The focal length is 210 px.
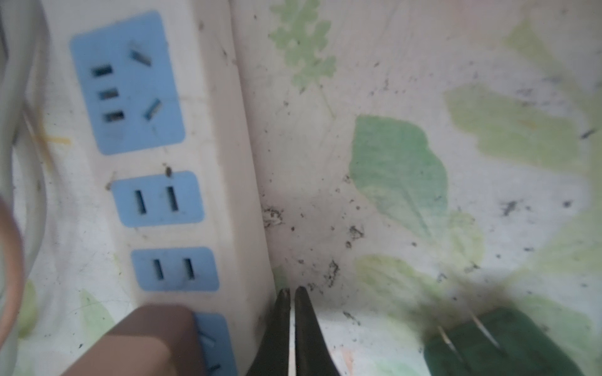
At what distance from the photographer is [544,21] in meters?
0.065

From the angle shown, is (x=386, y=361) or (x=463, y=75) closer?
(x=463, y=75)

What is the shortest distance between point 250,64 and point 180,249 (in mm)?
69

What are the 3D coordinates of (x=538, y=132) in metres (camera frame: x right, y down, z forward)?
(0.083, -0.015, 0.071)

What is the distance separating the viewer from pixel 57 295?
0.134m

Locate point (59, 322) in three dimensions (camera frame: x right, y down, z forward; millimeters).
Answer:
(-154, 88, 139)

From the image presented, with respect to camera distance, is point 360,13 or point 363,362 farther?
point 363,362

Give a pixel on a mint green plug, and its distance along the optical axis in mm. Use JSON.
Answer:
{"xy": [499, 345], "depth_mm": 75}

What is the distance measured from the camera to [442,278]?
8.7 centimetres

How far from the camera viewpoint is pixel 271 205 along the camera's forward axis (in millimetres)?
94

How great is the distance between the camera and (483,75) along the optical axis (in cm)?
7.1

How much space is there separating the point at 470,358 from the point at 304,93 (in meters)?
0.111

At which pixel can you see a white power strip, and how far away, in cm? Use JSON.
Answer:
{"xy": [228, 182], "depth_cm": 6.8}

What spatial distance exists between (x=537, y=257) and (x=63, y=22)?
178mm

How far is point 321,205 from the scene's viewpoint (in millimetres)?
90

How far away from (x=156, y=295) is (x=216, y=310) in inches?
0.91

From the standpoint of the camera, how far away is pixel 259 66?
8.3 centimetres

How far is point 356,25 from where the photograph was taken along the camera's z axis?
0.244 feet
